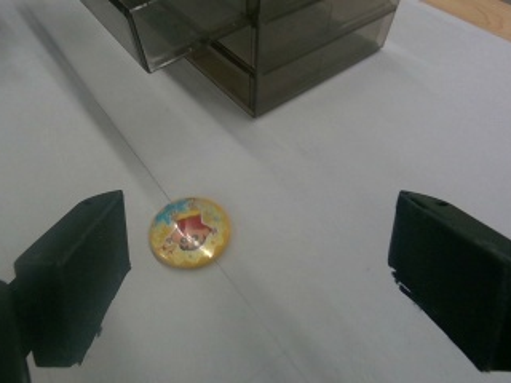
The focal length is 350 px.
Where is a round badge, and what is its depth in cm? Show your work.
Pixel: (189, 235)
Endpoints: (150, 232), (229, 232)
Size in the image = 229 − 150 = 79 px
Actual size ≈ 4.3 cm
Depth = focal length × actual size / size in the image = 350 × 4.3 / 79 = 19.1 cm
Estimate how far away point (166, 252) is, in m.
0.181
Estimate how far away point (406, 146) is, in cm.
22.1
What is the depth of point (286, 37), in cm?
20.2
